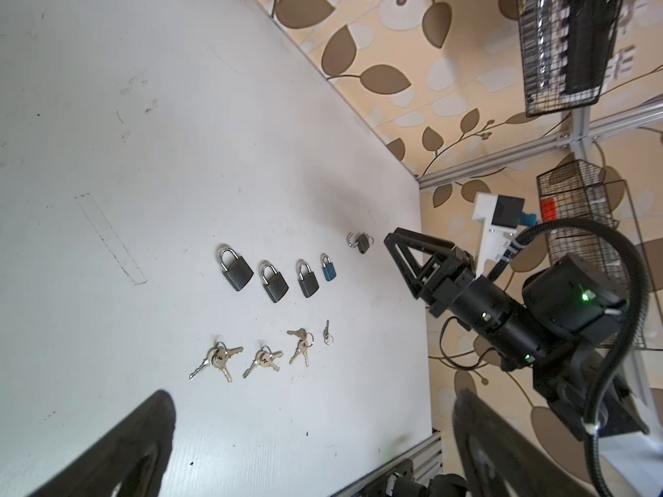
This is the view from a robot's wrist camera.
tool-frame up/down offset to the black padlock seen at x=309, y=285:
down 16.0 cm
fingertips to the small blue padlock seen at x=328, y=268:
39.6 cm
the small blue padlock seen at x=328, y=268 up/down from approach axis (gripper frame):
down 16.1 cm
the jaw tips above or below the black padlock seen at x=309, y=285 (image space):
below
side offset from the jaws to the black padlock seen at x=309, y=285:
left 0.5 cm
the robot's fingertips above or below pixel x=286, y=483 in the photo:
above
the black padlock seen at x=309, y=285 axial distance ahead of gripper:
30.8 cm
